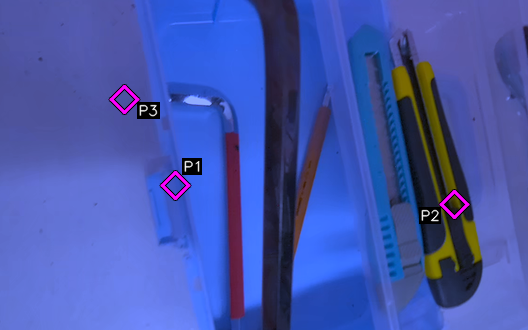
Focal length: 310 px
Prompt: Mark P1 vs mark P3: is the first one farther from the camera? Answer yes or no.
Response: no

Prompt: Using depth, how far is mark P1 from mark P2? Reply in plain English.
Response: Just about 168 millimetres.

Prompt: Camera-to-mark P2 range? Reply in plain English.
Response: Its depth is about 194 millimetres.

